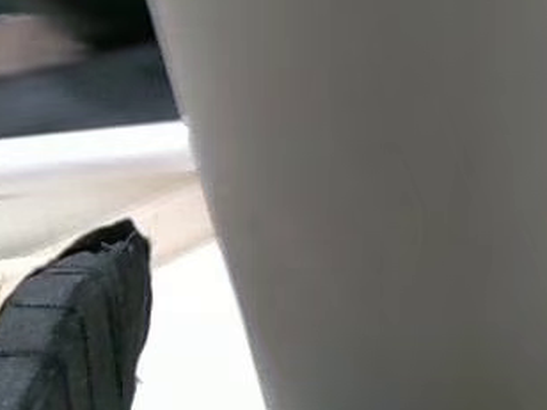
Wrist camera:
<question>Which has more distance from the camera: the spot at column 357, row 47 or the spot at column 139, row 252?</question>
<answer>spot at column 139, row 252</answer>
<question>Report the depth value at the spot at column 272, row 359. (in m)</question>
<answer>0.065</answer>
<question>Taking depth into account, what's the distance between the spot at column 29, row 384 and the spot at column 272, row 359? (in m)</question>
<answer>0.022</answer>
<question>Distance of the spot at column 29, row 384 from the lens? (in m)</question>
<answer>0.066</answer>
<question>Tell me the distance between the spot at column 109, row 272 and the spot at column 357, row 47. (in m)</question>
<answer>0.051</answer>
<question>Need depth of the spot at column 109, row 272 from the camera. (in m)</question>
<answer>0.088</answer>
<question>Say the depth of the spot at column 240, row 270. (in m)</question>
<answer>0.063</answer>
